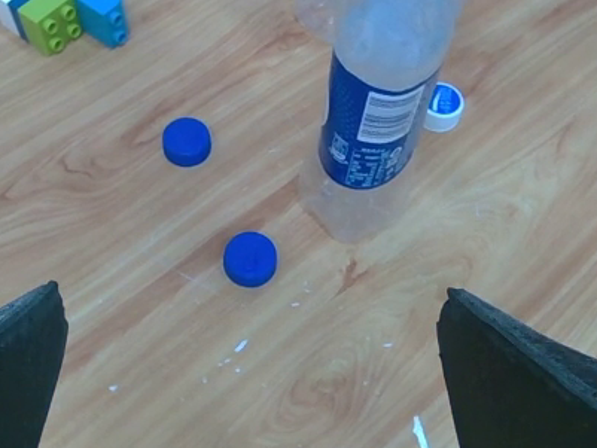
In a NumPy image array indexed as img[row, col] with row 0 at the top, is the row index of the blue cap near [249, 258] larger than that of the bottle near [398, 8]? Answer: yes
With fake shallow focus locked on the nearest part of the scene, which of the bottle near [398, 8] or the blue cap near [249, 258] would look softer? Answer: the blue cap
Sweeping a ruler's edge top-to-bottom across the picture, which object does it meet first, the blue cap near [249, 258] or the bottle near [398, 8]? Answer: the bottle
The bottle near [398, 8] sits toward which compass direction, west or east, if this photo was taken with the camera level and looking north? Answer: east
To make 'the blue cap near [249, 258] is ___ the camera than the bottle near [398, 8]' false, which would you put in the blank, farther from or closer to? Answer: closer to
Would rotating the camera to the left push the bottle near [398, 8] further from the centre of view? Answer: yes
